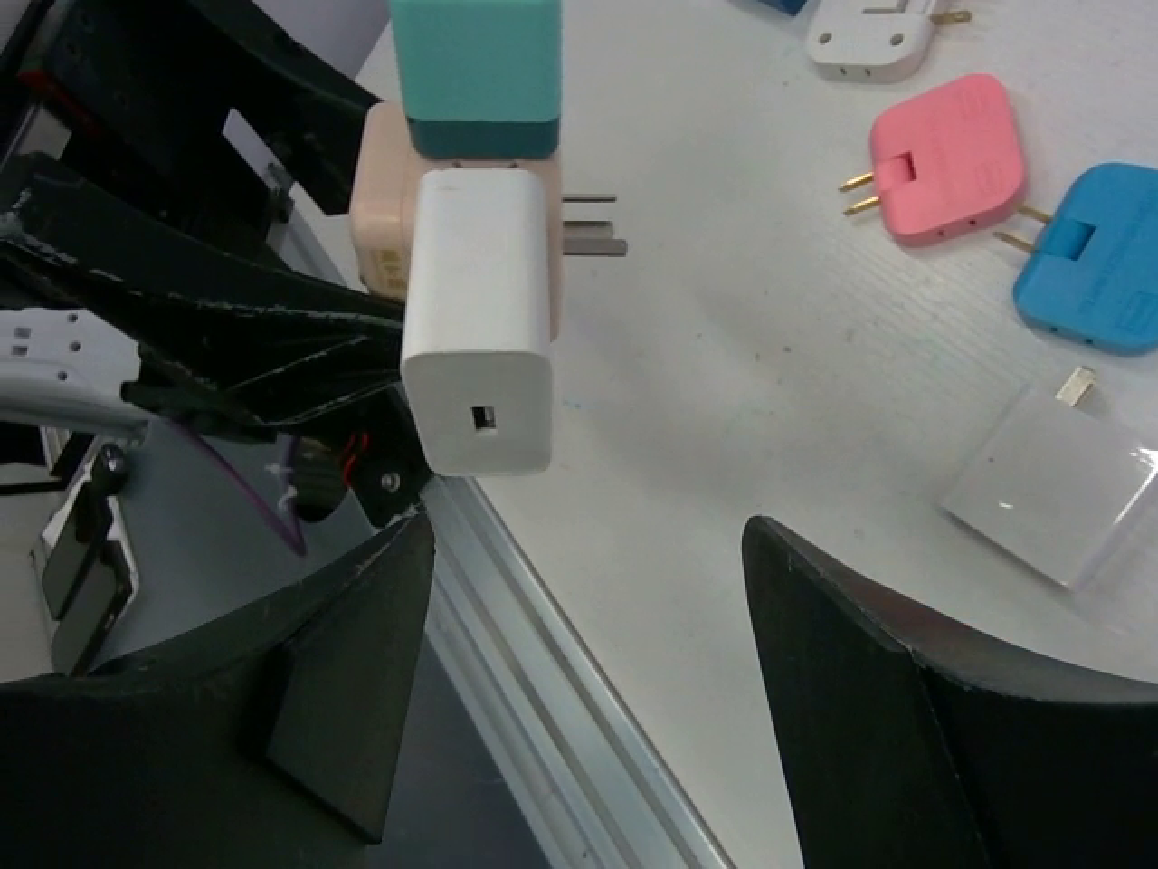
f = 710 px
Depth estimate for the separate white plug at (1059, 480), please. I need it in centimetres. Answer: 25.0 centimetres
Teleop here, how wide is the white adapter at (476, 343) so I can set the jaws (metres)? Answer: 0.030 metres
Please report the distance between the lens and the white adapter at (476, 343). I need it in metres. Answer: 0.148 metres
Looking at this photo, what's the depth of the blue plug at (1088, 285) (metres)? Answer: 0.264 metres
